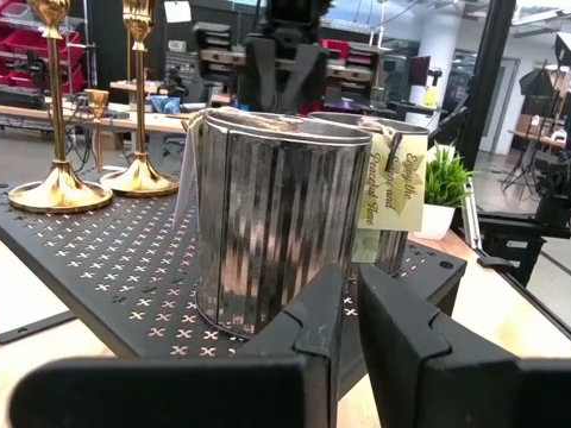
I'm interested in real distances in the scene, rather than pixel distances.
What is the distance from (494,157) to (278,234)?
4436mm

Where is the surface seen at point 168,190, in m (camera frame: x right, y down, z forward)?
(-0.100, -0.020, 0.339)

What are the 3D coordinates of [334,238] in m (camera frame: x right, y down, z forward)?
(0.021, 0.010, 0.160)

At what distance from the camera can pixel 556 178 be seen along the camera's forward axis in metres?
0.761

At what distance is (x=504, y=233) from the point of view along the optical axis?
0.777 metres

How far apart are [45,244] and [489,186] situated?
3947 millimetres

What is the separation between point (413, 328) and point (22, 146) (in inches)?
180.25

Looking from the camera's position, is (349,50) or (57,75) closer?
(57,75)

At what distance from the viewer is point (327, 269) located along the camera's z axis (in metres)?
0.100

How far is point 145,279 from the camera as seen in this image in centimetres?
21.0

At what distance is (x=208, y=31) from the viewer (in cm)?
37.5

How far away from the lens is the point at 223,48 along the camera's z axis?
0.384 meters

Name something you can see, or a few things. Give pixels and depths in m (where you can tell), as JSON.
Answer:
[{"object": "paper tag", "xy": [390, 180]}, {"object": "silver holder", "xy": [271, 226], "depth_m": 0.152}]

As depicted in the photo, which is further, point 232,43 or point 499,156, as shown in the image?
point 499,156

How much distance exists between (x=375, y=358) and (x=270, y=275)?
0.272ft

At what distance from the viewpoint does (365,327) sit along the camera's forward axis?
0.300 ft

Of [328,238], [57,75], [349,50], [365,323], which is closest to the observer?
[365,323]

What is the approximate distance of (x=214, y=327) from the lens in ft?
0.587
